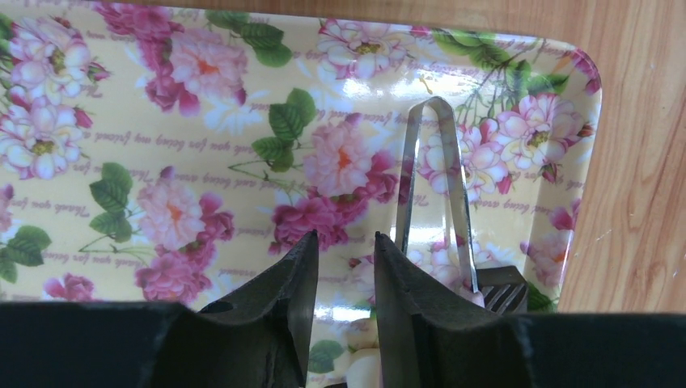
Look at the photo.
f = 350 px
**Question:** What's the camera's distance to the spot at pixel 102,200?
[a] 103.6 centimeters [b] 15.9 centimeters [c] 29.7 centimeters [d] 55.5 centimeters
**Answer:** [b] 15.9 centimeters

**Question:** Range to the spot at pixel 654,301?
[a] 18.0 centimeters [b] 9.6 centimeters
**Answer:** [a] 18.0 centimeters

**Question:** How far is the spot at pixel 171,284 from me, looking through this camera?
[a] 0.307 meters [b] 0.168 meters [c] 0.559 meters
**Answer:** [b] 0.168 meters

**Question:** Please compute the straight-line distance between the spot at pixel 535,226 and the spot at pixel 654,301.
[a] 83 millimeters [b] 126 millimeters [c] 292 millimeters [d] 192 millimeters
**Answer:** [a] 83 millimeters

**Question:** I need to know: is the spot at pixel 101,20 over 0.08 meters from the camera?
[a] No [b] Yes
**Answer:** [b] Yes

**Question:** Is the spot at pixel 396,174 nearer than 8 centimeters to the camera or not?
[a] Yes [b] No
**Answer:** [b] No

